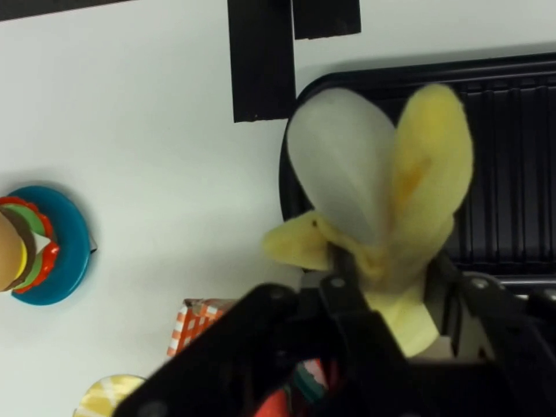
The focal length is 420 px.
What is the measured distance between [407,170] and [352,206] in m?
0.023

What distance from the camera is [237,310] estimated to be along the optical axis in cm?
11.4

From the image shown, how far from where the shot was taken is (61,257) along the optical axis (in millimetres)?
360

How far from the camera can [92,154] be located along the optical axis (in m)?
0.361

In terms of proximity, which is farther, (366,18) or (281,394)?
(366,18)

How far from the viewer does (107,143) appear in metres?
0.357

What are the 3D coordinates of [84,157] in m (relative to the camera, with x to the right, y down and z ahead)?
(-0.159, -0.042, 0.362)

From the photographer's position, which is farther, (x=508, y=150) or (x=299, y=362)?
(x=508, y=150)

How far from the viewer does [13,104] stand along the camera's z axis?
0.376 m

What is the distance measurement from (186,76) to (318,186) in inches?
8.63

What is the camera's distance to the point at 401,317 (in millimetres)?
154

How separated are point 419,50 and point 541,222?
5.78 inches

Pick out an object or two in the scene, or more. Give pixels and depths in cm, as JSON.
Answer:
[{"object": "pale core", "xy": [341, 157], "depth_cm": 15.7}, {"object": "black ribbed tray", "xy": [544, 179], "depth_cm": 28.0}]

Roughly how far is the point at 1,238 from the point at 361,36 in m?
0.296

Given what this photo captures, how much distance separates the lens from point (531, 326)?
9.6cm

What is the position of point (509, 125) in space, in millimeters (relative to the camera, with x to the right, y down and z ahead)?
(159, -57, 283)

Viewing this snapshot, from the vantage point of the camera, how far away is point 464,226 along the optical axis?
29.2 centimetres

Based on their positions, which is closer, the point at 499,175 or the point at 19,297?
the point at 499,175
